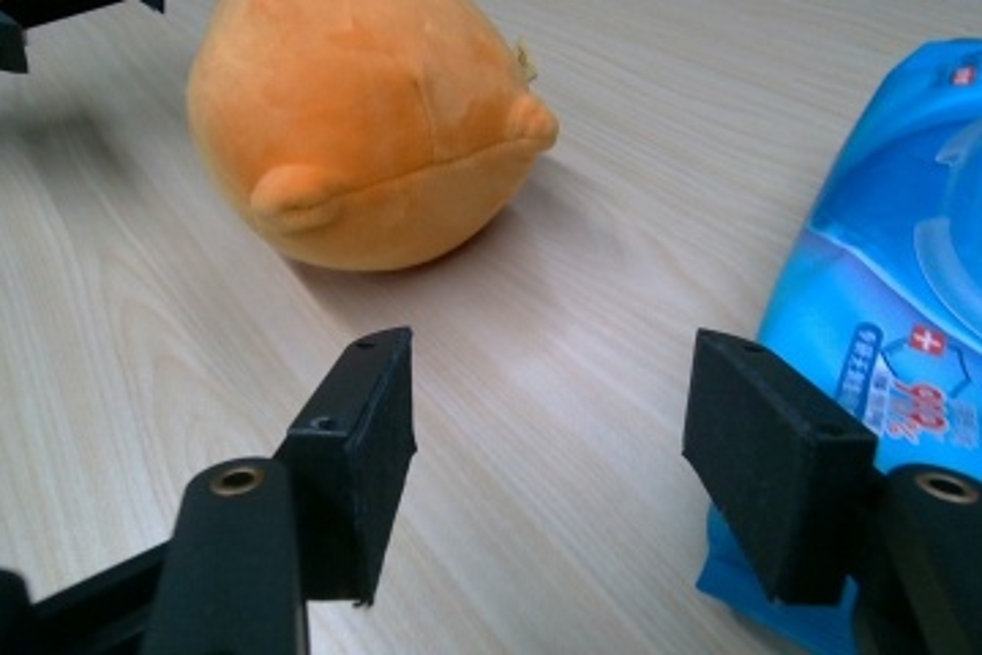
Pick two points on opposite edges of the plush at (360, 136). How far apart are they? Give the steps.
Real span ~ 12.5 cm
Opposite edges: (195, 136), (555, 136)
Span in the image = 555 - 195 = 360 px
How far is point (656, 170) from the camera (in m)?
0.287
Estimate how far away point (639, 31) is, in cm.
39.7
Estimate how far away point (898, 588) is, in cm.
6.2
